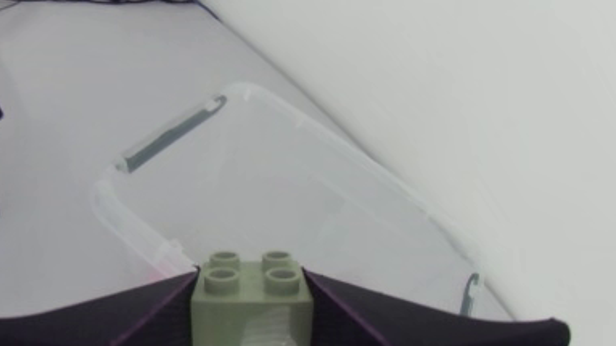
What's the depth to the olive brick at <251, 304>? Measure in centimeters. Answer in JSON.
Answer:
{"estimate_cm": 8.4}
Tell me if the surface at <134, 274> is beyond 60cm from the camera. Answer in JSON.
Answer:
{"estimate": false}
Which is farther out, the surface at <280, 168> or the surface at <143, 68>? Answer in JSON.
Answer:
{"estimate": "surface at <143, 68>"}
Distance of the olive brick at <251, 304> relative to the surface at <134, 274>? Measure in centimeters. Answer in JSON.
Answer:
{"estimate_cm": 31.4}
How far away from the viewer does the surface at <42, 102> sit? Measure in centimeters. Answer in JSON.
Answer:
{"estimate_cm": 43.3}
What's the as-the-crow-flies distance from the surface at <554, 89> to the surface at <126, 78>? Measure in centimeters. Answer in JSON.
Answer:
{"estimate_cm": 63.9}
